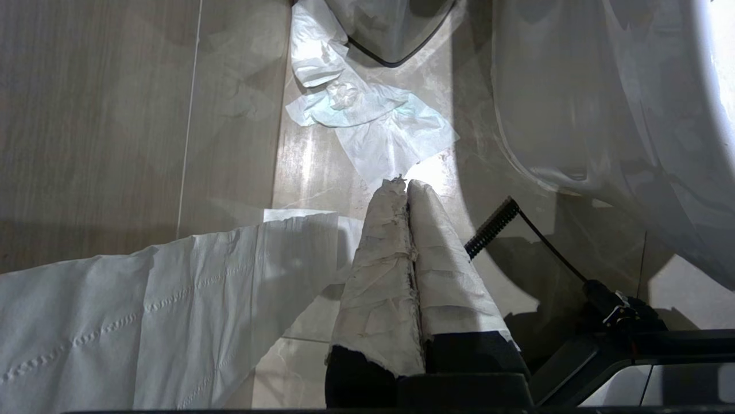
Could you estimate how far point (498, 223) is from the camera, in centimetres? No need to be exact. About 61 cm
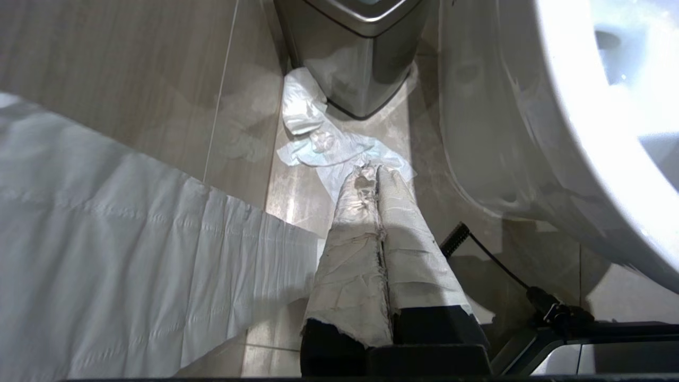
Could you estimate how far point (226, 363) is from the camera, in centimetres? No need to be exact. About 55 cm
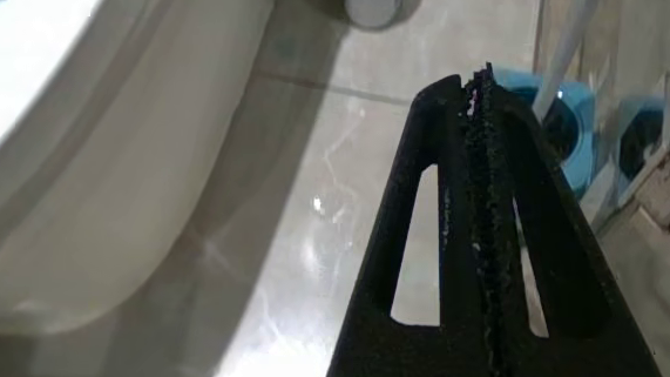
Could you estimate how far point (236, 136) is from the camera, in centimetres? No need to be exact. About 79 cm
